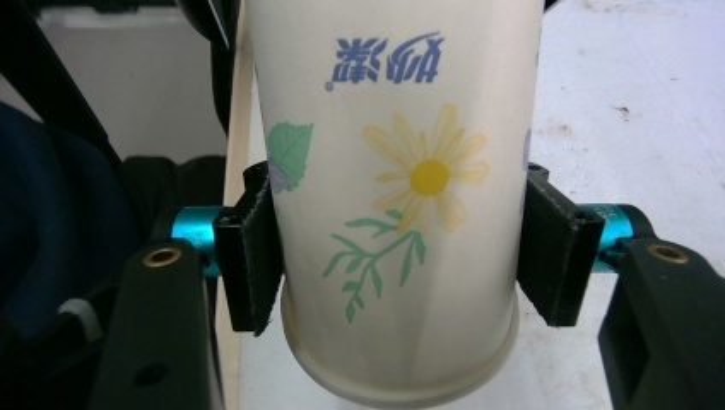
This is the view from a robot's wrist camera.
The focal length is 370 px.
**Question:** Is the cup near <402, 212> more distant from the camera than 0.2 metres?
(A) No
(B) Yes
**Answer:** A

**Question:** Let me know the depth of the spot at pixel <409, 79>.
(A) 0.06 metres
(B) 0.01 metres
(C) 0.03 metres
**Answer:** A

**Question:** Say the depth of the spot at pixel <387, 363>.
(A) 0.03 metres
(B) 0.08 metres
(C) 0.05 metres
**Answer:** B

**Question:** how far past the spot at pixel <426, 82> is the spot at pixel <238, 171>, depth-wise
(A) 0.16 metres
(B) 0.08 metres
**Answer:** A

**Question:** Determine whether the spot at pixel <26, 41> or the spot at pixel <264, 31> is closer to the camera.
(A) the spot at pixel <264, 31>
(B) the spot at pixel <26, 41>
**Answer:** A

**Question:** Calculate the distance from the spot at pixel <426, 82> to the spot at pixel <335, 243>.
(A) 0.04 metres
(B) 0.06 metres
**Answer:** A

